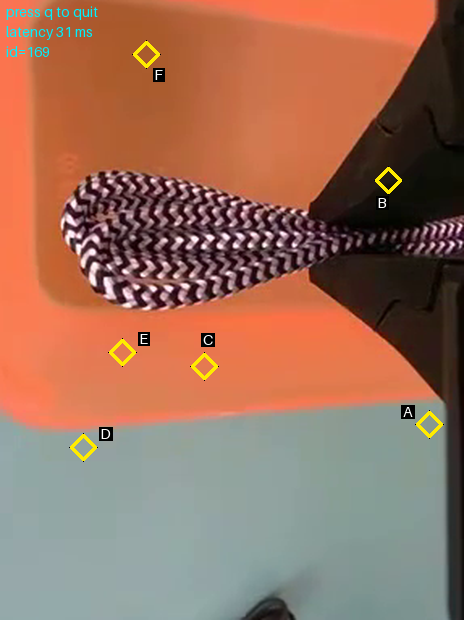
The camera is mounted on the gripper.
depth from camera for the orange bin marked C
~9.5 in
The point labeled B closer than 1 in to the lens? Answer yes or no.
no
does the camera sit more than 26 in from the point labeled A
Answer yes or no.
no
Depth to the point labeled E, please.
~9.1 in
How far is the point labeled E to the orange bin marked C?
~1.5 in
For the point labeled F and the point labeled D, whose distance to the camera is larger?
the point labeled D
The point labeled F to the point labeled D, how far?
~6.7 in
